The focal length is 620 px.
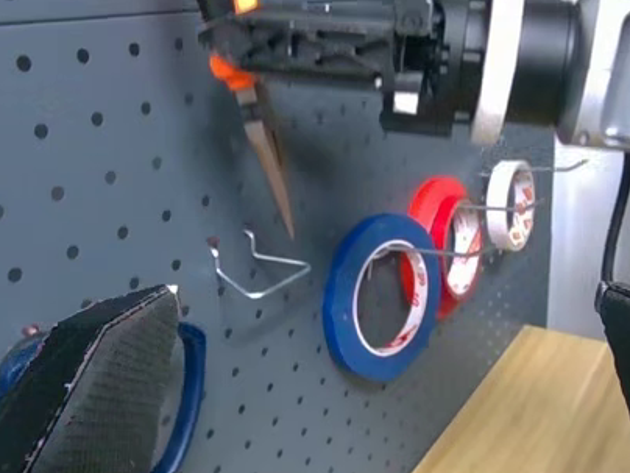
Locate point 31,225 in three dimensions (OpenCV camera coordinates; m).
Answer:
(-0.111, -0.004, 0.243)

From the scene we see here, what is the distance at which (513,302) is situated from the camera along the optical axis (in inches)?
26.82

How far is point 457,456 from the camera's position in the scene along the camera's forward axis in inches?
20.60

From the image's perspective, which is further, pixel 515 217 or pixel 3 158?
pixel 515 217

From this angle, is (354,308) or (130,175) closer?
(130,175)

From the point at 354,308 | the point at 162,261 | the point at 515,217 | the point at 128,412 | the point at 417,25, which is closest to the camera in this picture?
the point at 128,412

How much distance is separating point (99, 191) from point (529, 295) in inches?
22.71

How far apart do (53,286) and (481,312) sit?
461mm

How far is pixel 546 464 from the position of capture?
51.2 cm

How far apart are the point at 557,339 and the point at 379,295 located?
1.156 feet

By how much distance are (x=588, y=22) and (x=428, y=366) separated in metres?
0.385

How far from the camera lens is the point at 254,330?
34.9 centimetres

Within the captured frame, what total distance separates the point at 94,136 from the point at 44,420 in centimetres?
21.3

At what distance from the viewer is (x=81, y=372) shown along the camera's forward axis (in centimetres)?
7.1

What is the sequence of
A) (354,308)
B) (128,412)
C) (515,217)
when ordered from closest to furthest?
(128,412)
(354,308)
(515,217)

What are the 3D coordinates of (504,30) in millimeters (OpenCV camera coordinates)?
(66, -71, 212)

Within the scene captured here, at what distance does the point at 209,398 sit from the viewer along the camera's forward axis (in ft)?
1.064

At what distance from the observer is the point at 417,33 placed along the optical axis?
215 mm

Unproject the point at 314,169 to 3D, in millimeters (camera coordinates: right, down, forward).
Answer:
(0, -39, 360)

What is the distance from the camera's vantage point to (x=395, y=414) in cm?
52.0

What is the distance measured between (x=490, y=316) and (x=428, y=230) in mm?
220

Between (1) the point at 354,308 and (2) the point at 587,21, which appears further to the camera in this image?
(1) the point at 354,308

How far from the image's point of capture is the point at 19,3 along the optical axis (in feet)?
0.746
